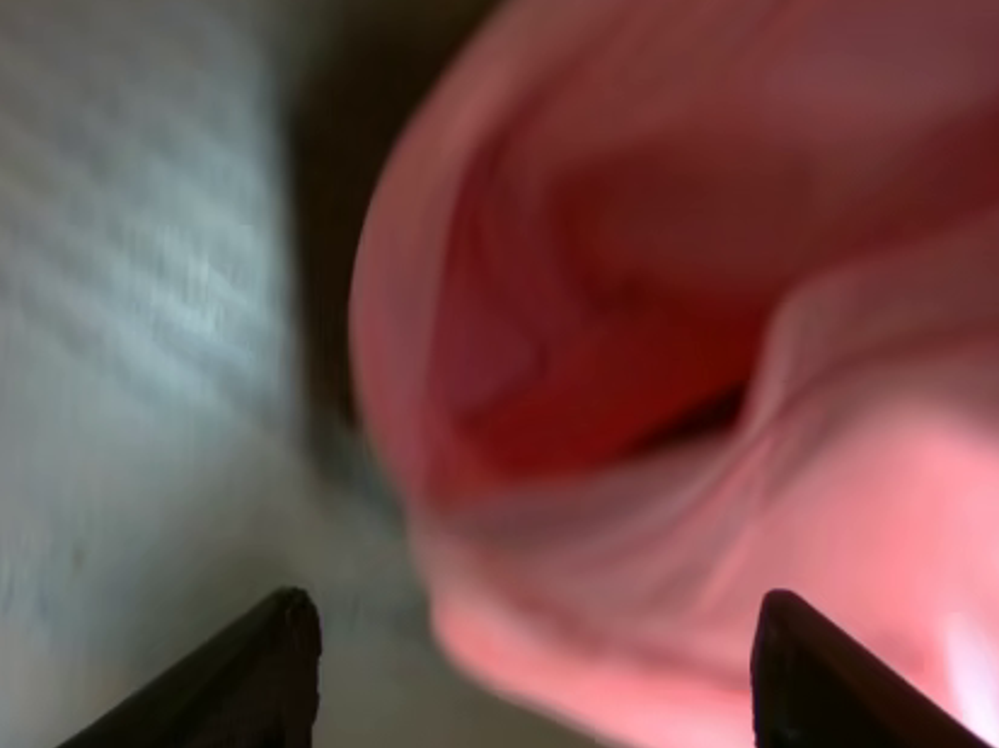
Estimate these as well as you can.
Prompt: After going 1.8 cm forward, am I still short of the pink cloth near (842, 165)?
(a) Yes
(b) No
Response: (a) Yes

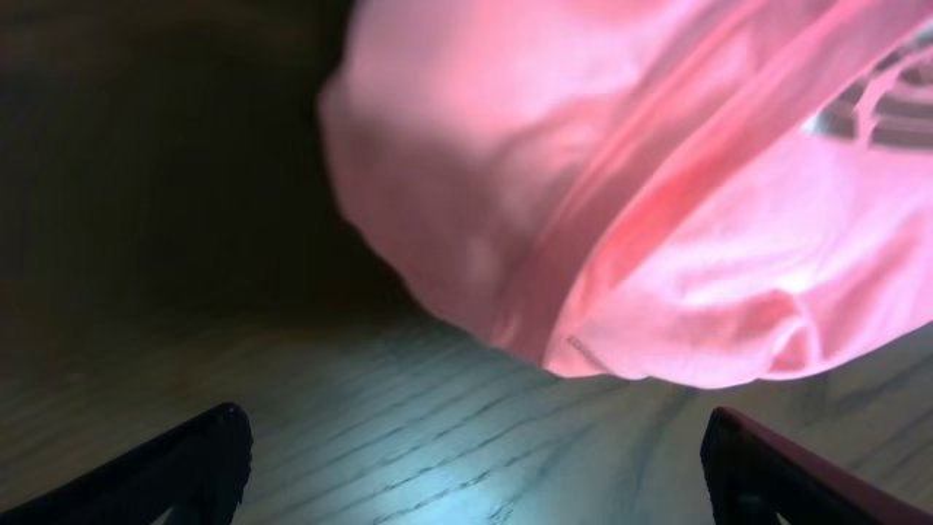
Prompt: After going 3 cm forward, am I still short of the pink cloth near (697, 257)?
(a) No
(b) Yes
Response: (b) Yes

